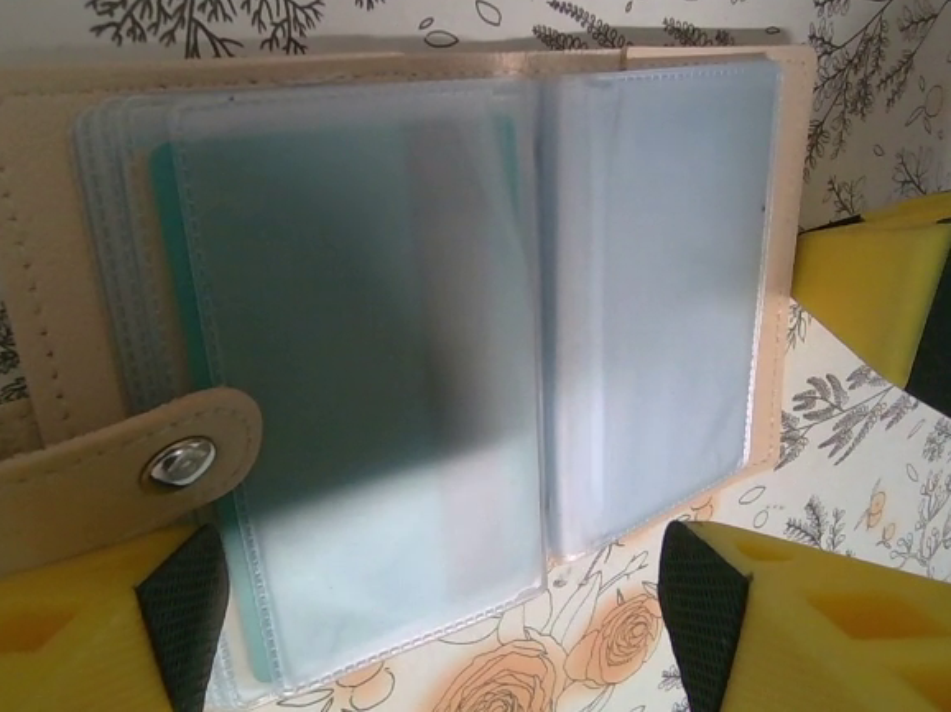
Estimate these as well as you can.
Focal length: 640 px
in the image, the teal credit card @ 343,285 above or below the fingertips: above
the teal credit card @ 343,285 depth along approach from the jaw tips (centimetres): 1.7
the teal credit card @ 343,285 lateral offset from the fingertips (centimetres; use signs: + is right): -1.5
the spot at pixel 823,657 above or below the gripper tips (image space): below
